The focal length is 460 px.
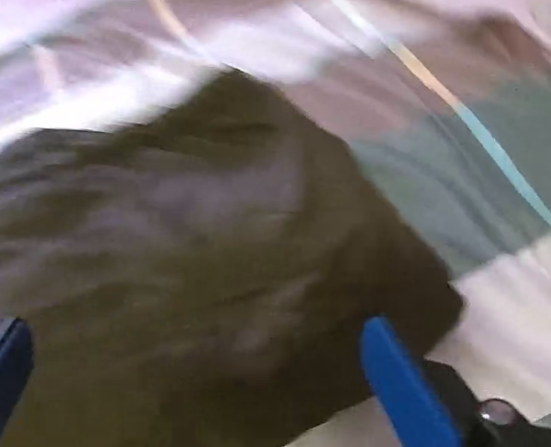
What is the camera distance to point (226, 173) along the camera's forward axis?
1.022 feet

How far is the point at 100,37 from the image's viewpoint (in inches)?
25.42

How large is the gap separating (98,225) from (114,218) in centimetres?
1.2

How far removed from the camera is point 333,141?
334 mm

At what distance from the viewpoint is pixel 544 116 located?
465mm

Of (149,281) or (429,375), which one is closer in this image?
(429,375)

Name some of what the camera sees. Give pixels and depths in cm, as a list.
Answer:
- coat [96,248]: 27.8 cm

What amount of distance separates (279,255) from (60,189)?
15.8 cm

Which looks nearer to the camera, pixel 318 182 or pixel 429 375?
pixel 429 375

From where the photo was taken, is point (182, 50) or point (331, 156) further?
point (182, 50)

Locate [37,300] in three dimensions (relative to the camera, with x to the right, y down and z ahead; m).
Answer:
(-0.145, 0.050, 0.255)

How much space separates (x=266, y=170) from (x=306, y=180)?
2.9cm

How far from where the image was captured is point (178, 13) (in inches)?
25.53

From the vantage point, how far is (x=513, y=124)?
462 mm

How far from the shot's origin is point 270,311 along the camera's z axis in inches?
11.11

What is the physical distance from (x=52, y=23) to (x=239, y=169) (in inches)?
24.86

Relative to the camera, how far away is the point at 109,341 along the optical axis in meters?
0.261

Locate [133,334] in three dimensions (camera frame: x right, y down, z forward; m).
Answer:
(-0.084, 0.068, 0.265)
